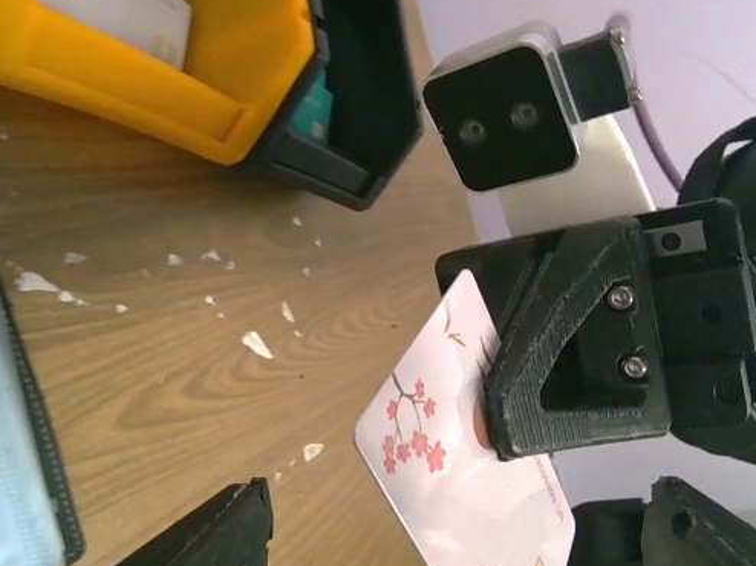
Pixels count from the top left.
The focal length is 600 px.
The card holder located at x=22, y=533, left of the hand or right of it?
left
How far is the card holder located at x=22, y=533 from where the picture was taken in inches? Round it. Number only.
7
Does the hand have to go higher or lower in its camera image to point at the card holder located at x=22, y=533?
down
